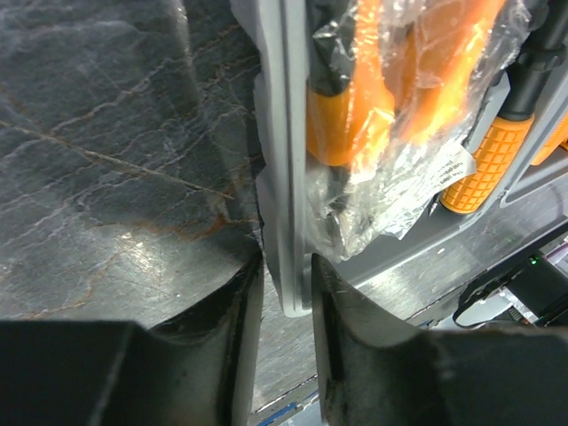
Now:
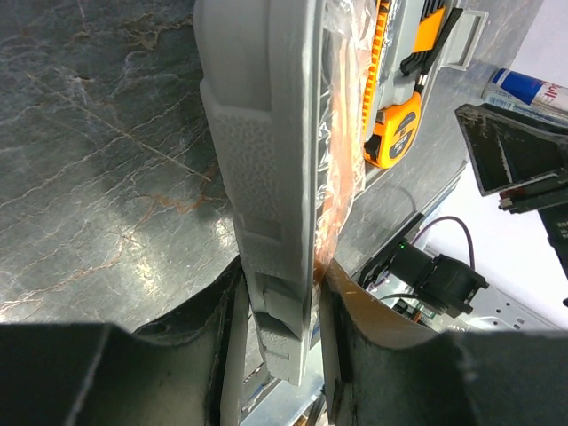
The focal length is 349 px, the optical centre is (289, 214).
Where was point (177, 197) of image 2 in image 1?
[174, 221]
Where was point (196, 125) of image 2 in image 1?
[193, 118]
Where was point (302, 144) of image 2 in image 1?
moved
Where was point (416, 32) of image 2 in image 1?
out of view
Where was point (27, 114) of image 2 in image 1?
out of view
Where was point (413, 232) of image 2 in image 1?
[553, 245]
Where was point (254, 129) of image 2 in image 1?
moved
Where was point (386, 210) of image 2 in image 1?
[522, 220]
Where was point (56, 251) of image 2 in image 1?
out of view
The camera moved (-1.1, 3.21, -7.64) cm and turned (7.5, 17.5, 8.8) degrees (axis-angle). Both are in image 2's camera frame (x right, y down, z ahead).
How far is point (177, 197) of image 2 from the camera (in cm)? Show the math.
Same point in image 1: (174, 221)
Lens distortion: small
Corrected for the turn = (174, 221) rotated by (-7.5, -17.5, -8.8) degrees = (42, 303)
Disparity in x = 42 - 177 = -135 px
Pixels from centre = 42 - 289 = -247 px
Depth = (focal length * move right - pixels from centre * move ahead) / disparity = (349 * (-1.1) - (-247) * (-7.64)) / (-135) = (-383.9 - 1887.08) / (-135) = -2270.98 / (-135) = 16.8 cm
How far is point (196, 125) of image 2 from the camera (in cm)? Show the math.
Same point in image 1: (193, 118)
Lens distortion: small
Corrected for the turn = (193, 118) rotated by (-7.5, -17.5, -8.8) degrees = (56, 182)
Disparity in x = 56 - 196 = -140 px
Pixels from centre = 56 - 289 = -233 px
Depth = (focal length * move right - pixels from centre * move ahead) / disparity = (349 * (-1.1) - (-233) * (-7.64)) / (-140) = (-383.9 - 1780.12) / (-140) = -2164.02 / (-140) = 15.5 cm
